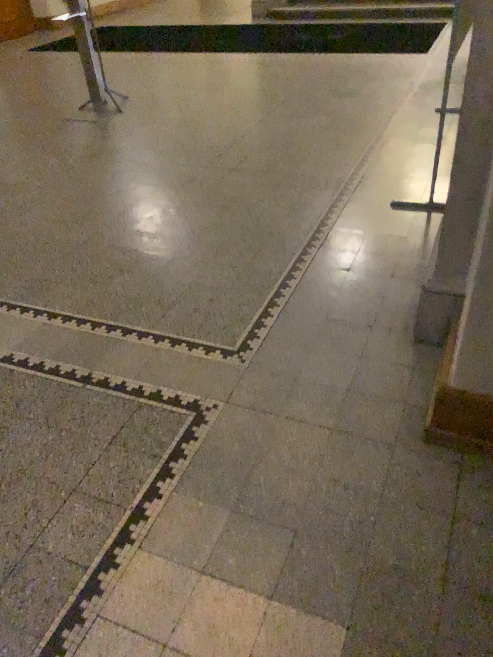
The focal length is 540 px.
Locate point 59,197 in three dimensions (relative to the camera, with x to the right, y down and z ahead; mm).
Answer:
(-1251, -832, 3650)

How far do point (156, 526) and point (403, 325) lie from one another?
1.27 meters

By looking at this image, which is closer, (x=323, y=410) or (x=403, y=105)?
(x=323, y=410)

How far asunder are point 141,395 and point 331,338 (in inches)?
31.2

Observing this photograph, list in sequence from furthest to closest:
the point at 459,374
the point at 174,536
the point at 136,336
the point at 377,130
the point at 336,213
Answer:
1. the point at 377,130
2. the point at 336,213
3. the point at 136,336
4. the point at 459,374
5. the point at 174,536

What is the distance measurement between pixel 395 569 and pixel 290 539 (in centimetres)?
29

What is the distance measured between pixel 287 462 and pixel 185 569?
0.46m

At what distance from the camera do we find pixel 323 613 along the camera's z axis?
1.35 metres

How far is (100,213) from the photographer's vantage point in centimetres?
339

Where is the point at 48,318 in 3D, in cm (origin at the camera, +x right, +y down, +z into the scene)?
(-91, -1, 250)

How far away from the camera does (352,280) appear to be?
2562mm

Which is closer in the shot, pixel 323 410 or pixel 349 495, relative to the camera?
pixel 349 495

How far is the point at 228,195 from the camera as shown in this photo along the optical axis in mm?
3461

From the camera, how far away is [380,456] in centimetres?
173

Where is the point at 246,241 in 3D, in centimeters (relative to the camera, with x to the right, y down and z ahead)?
(1, -44, 295)

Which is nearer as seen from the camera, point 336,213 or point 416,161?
point 336,213

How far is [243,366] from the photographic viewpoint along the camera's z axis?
2.12 meters

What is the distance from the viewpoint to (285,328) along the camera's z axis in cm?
230

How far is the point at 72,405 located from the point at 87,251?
3.95ft

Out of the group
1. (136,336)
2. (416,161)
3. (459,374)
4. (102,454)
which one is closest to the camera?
(459,374)

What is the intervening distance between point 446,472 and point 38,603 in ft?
4.00

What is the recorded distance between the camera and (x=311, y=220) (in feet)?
10.2

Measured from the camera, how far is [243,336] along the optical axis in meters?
2.27
